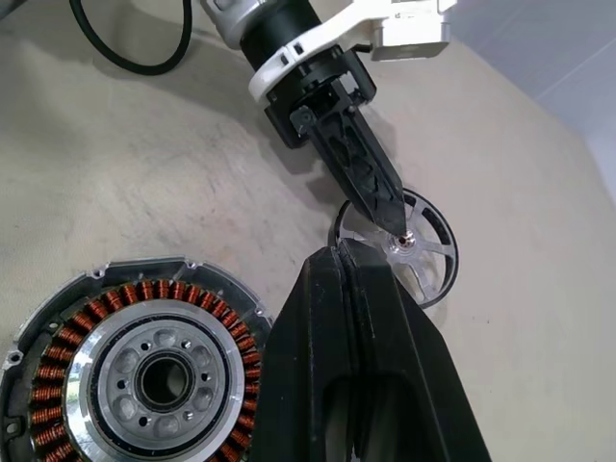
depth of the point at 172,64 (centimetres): 24.2
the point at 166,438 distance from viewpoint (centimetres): 13.4
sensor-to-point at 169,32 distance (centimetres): 25.9
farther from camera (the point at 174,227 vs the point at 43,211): point at 174,227
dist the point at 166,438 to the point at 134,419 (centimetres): 1.3
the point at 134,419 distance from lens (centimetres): 13.1
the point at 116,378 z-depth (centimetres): 13.4
